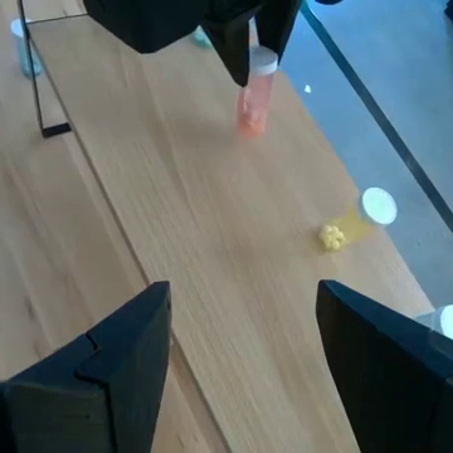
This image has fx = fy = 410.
Prompt: Going straight to the pink-red medicine bottle @ x=253, y=102 from the yellow bottle @ x=354, y=217, does the wrist move toward the image's left or right side?
Response: left

Prompt: Suppose the photo is turned upside down. Does the yellow bottle @ x=354, y=217 end up nearer the bottom than the pink-red medicine bottle @ x=253, y=102?
Response: no

